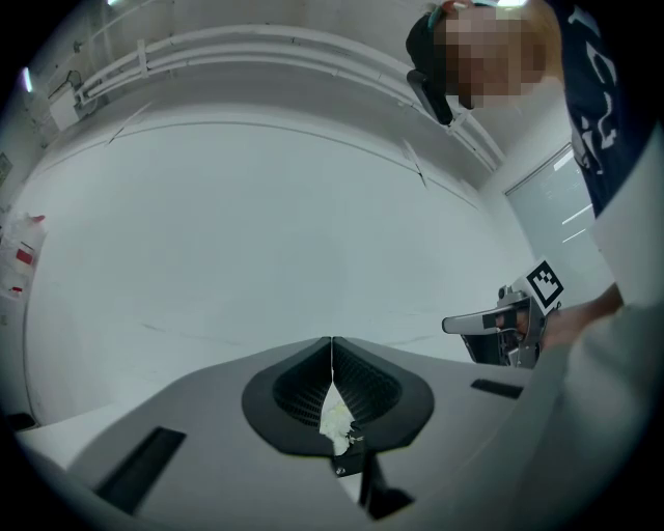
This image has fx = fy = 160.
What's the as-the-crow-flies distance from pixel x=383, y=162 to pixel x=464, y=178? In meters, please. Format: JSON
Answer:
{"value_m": 1.566}
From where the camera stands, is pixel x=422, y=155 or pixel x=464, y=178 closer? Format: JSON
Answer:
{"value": "pixel x=422, y=155"}
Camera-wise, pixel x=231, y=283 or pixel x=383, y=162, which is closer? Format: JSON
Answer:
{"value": "pixel x=231, y=283"}
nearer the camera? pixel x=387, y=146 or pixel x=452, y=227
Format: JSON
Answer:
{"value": "pixel x=452, y=227"}
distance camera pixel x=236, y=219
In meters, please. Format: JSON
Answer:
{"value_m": 0.480}
